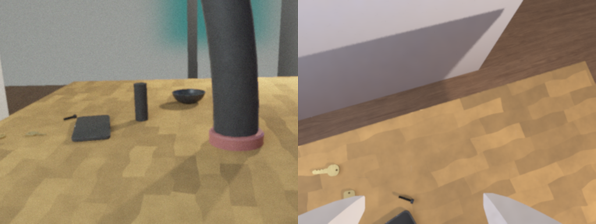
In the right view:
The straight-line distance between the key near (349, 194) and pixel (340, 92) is 65 centimetres.
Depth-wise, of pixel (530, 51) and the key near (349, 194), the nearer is the key near (349, 194).
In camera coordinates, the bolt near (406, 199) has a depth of 40 centimetres.
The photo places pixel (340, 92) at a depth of 93 centimetres.
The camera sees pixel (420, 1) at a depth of 53 centimetres.
